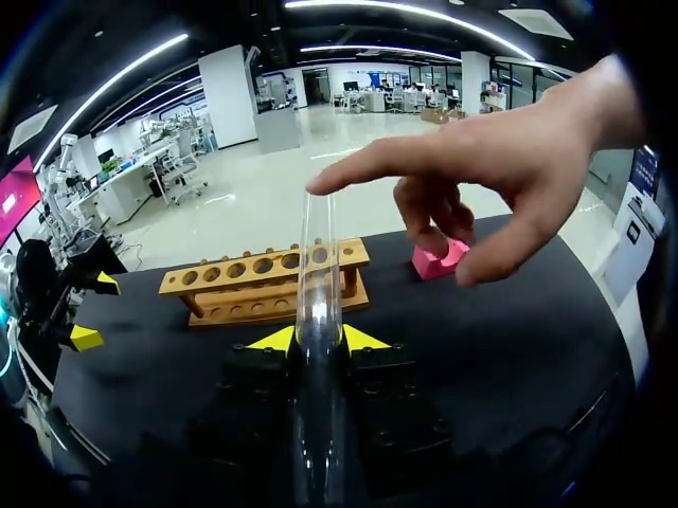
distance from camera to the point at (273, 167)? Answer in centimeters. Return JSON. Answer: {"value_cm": 289.1}
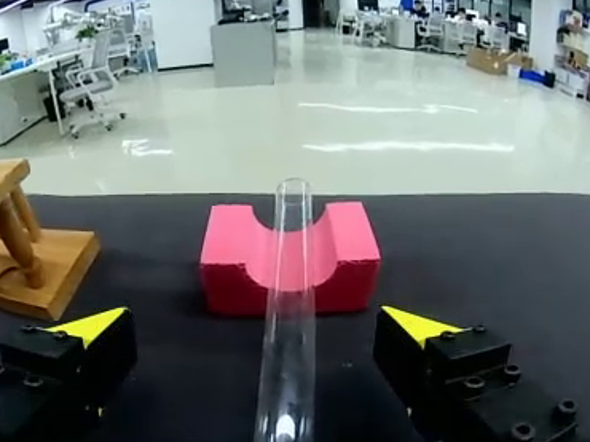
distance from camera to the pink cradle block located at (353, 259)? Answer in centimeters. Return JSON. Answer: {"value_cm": 14.5}
